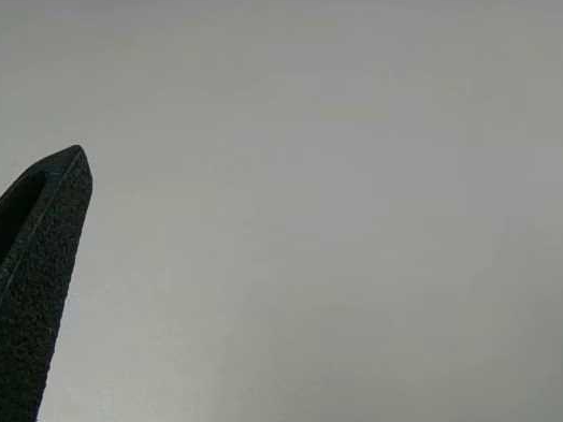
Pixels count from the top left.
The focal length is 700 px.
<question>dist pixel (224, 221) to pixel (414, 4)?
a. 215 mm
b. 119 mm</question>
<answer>a. 215 mm</answer>
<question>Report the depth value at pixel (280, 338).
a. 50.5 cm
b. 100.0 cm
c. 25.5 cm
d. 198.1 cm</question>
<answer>c. 25.5 cm</answer>
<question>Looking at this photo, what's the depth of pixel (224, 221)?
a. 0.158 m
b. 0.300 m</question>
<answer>b. 0.300 m</answer>
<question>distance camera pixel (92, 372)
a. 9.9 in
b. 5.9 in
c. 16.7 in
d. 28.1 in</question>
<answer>a. 9.9 in</answer>
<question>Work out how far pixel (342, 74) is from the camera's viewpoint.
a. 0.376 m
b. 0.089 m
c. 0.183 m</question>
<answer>a. 0.376 m</answer>
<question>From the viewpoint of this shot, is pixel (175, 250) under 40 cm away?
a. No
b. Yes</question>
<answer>b. Yes</answer>
